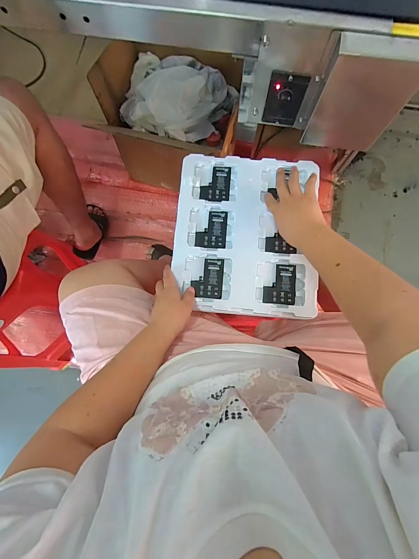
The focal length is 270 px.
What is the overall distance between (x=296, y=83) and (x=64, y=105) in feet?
3.780

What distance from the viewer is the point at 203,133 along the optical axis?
0.839m

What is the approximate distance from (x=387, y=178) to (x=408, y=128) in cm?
25.3

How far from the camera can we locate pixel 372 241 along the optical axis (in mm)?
1093

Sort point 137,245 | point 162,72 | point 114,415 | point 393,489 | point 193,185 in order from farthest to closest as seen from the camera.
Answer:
point 137,245
point 162,72
point 193,185
point 114,415
point 393,489

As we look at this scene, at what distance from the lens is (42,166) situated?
2.301 feet

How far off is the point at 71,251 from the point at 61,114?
642 millimetres

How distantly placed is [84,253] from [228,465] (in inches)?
38.80

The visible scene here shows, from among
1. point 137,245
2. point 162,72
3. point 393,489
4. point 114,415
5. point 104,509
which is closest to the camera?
point 393,489

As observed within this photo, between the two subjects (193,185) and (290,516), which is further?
(193,185)

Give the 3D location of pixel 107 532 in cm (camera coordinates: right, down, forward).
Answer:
(-5.5, 13.7, 14.6)

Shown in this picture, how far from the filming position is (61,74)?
1205 millimetres

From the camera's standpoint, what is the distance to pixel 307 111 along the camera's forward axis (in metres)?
0.464

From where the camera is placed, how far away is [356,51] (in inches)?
13.27

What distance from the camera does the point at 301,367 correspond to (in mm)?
339

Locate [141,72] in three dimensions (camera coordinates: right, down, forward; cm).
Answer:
(-21.3, -65.2, 84.3)

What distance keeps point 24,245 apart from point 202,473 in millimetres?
606

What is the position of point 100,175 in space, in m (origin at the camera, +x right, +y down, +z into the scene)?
(-0.437, -0.419, 1.078)

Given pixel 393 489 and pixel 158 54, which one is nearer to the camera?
pixel 393 489

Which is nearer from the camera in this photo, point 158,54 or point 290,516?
point 290,516

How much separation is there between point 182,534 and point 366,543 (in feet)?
0.306

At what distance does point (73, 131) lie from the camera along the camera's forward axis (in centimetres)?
113.4

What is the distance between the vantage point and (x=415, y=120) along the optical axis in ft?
3.752
